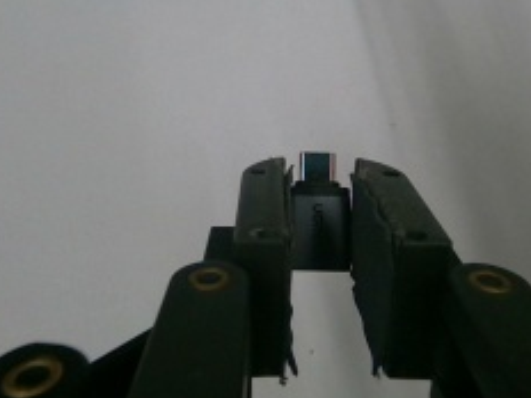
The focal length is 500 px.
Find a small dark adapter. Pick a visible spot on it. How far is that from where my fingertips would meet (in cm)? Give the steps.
Where the fingertips would meet: pixel (308, 191), depth ≈ 11.2 cm
Small dark adapter: pixel (319, 195), depth ≈ 8.8 cm
Ahead = object depth - fingertip depth = 8.8 - 11.2 = -2.4 cm
Right of the fingertips ≈ 0.0 cm
Down from the fingertips ≈ -0.1 cm
Straight-line distance = √(ahead² + right² + down²) = √((-2.4)² + 0.0² + (-0.1)²) = 2.4 cm
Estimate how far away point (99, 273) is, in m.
0.15
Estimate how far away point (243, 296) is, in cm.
6.5
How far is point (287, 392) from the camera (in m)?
0.14
